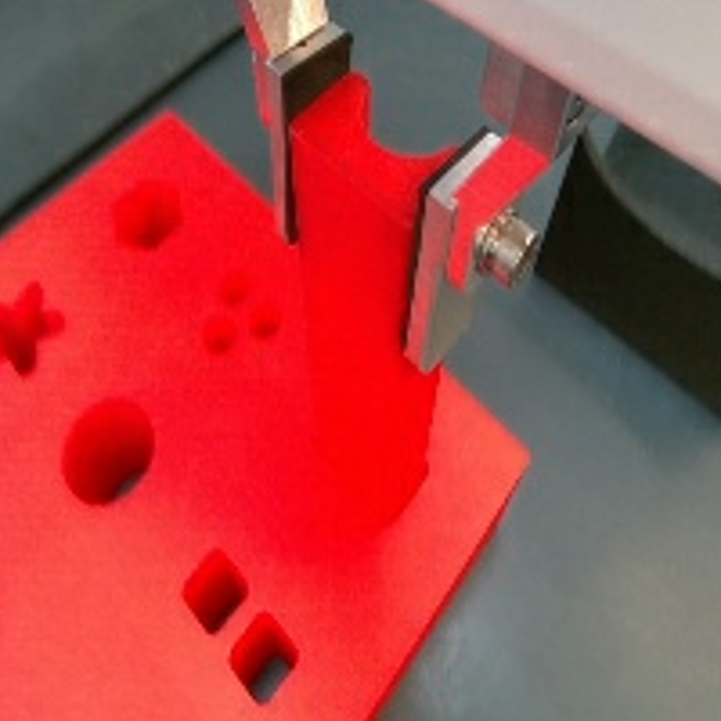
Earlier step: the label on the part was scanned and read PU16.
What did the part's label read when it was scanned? The label read PU16.
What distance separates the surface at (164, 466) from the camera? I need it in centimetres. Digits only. 21.0
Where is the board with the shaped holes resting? On a grey surface
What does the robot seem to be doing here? Inserting a peg into a board
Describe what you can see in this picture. A metal gripper holds a red upright piece with a curved notch at its top over a red board with holes of various shapes, on a grey surface.
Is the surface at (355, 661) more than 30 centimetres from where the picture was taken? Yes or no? no
